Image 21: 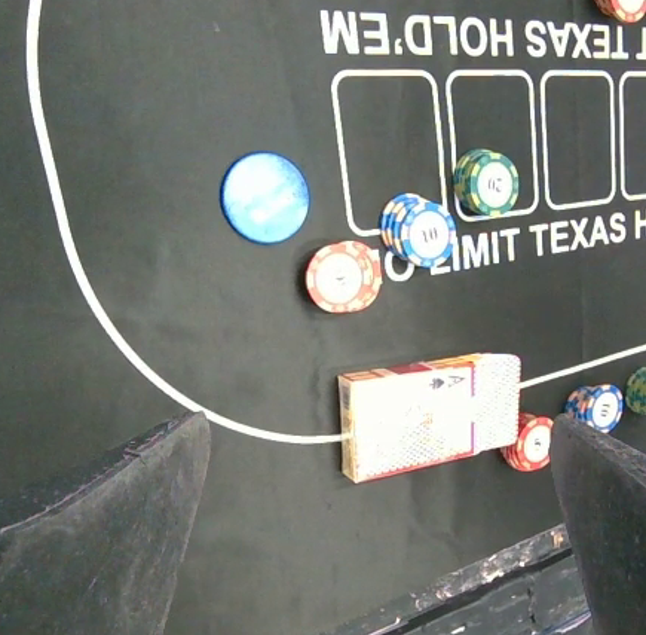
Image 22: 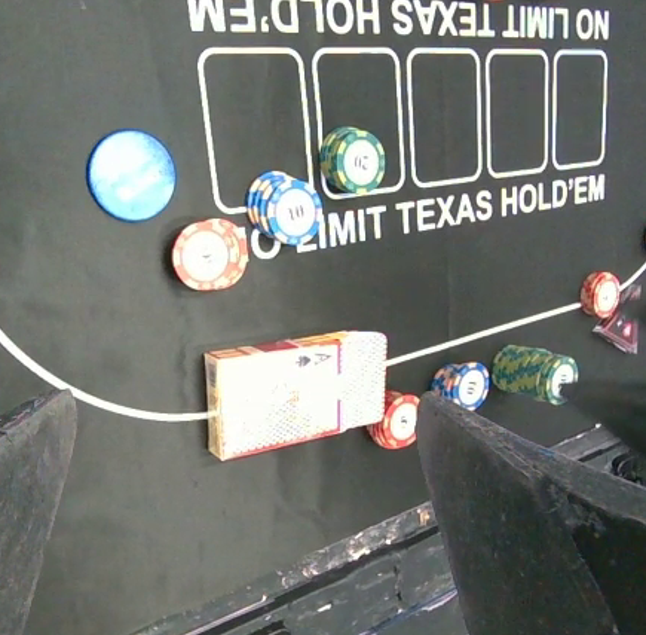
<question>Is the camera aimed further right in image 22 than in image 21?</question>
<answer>Yes</answer>
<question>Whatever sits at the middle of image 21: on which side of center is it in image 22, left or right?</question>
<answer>Left</answer>
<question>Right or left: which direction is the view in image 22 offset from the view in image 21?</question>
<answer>Right</answer>
